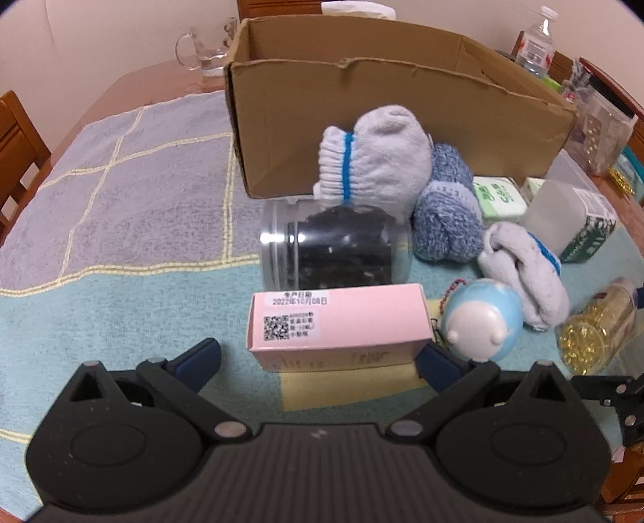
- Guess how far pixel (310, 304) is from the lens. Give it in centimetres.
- 13.0 cm.
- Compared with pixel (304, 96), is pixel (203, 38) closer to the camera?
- Nope.
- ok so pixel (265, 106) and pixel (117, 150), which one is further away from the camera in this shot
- Pixel (117, 150).
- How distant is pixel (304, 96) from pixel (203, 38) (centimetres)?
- 36.7 cm.
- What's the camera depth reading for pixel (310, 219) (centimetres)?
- 15.0 cm.
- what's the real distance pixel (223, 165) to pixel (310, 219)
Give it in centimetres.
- 13.4 cm.
